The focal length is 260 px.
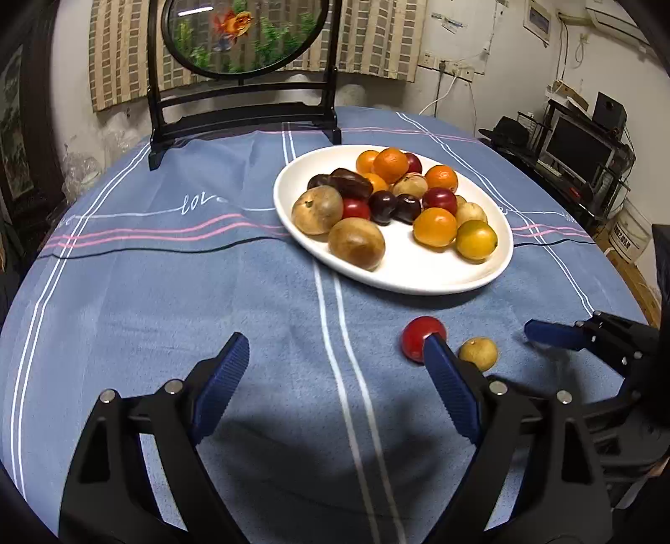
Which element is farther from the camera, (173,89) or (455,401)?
(173,89)

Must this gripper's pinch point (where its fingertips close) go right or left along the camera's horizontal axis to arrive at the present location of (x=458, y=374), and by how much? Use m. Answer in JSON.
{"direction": "right", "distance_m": 0.045}

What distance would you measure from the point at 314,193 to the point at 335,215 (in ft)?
0.084

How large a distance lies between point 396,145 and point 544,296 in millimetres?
354

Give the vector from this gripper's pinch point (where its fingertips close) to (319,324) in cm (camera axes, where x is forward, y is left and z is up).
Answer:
(4.4, 1.0, -0.6)

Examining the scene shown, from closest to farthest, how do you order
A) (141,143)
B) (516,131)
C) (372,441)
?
(372,441) → (141,143) → (516,131)

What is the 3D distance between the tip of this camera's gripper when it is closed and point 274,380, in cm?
5.3

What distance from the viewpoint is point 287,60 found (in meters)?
0.351

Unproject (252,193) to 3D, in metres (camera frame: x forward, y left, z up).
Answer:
(0.285, 0.097, 0.084)

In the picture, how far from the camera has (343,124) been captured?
0.502m

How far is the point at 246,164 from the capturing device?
0.325 meters

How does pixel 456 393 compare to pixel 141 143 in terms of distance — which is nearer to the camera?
pixel 456 393

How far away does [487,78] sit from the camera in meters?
0.921

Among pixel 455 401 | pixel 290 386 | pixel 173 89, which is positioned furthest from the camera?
pixel 173 89

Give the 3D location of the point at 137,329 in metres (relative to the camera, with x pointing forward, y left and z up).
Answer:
(0.149, 0.149, -0.049)

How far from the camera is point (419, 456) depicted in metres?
0.114

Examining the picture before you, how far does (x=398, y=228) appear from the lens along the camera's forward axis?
0.252 meters

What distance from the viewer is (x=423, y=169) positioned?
1.072 feet

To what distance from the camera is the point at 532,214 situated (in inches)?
12.38

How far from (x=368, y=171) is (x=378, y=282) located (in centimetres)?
17.7

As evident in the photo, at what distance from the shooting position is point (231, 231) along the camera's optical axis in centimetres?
21.9

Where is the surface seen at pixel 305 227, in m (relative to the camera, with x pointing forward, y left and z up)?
(0.208, 0.024, 0.031)

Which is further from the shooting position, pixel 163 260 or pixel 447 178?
pixel 447 178

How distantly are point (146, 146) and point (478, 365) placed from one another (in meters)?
0.627

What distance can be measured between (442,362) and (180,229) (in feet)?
0.835

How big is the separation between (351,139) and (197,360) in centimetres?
44.0

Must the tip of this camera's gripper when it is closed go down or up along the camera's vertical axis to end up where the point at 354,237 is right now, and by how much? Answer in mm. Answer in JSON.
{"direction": "up", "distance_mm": 55}
